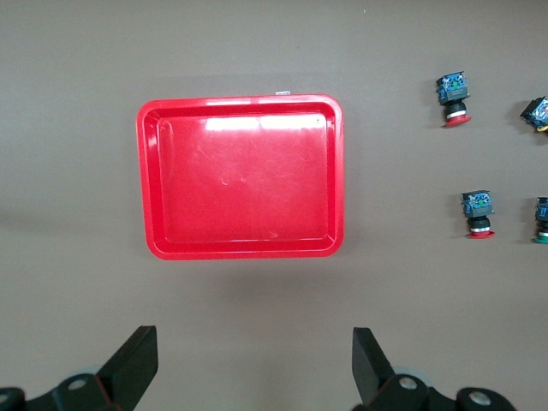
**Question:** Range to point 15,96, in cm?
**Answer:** 55.8 cm

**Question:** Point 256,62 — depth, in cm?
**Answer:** 54.1 cm

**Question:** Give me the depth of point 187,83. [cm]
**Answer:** 54.8 cm

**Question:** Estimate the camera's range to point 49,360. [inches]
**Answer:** 24.9 in

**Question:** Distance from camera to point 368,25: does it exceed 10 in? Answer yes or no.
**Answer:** yes

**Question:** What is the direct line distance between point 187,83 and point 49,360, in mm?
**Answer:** 582 mm

